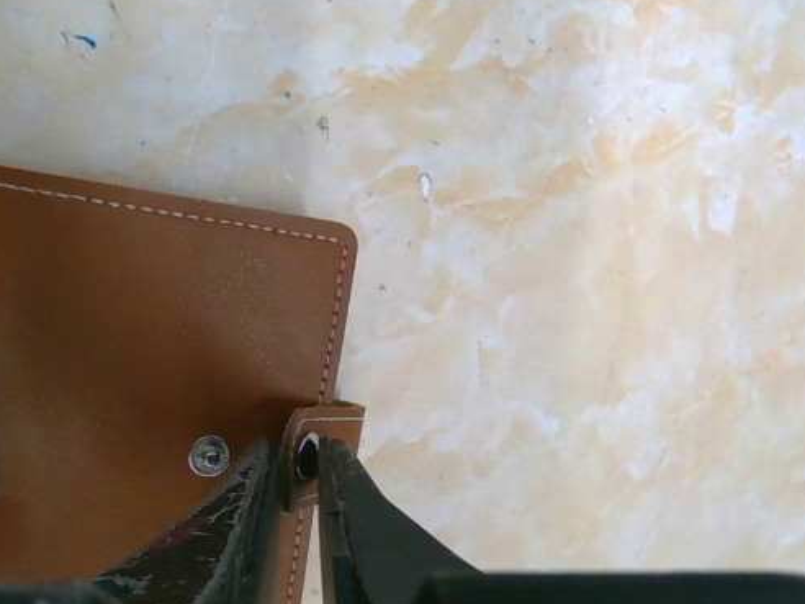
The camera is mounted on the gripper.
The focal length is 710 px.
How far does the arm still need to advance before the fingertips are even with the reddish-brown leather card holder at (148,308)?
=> 20mm in the pointing direction.
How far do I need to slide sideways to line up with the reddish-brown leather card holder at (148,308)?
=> I'd say 31mm to the left.
